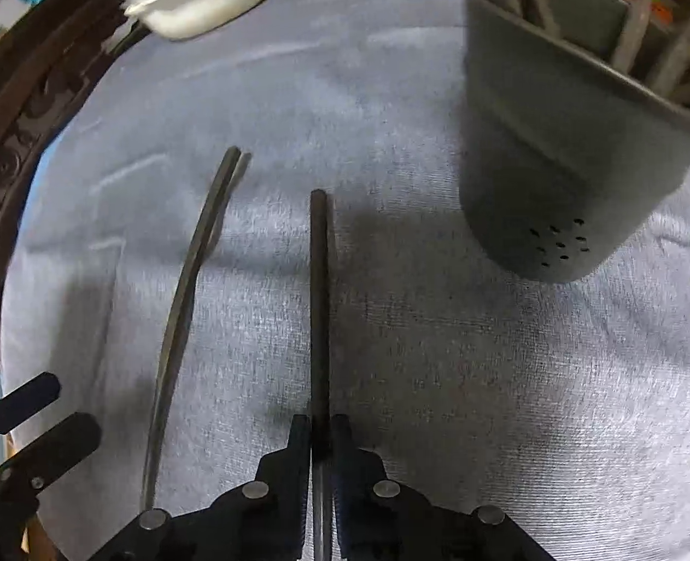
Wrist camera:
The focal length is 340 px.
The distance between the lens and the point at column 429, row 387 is 12.1 centimeters.
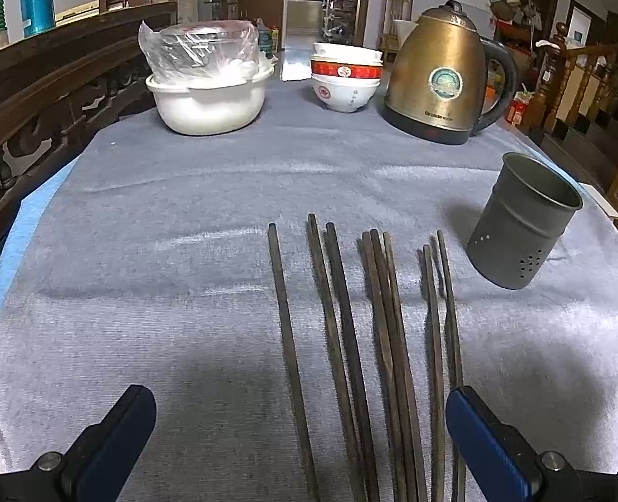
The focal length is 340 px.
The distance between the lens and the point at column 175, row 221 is 30.8 centimeters.
